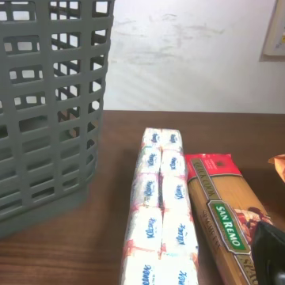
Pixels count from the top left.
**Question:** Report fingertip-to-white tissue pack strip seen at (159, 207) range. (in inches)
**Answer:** 6.5

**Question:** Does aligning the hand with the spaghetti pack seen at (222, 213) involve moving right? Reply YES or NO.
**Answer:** YES.

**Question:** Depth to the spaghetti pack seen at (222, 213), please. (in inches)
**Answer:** 11.6

